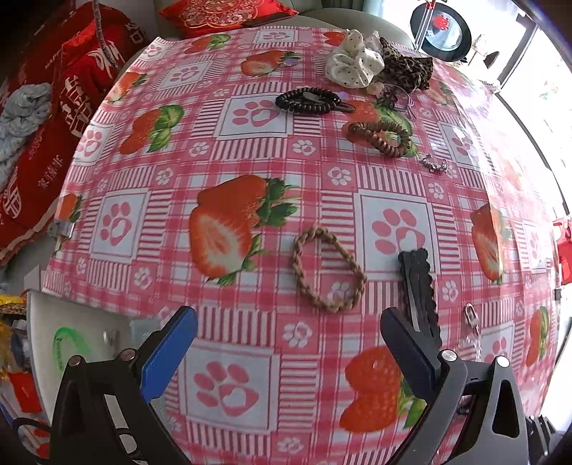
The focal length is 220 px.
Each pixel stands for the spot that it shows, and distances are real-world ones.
Input: How much is the distance from the spot at (x=254, y=136) to the spot at (x=113, y=194)?
Output: About 0.159 m.
Input: Is the spot at (x=344, y=253) farther from the camera than the spot at (x=331, y=167), or is it the other way around?
Output: The spot at (x=331, y=167).
Input: Give me the depth of the spot at (x=280, y=72).
Output: About 0.215 m.
Input: whats closer to the camera the spot at (x=309, y=284) or the spot at (x=113, y=194)
Output: The spot at (x=309, y=284).
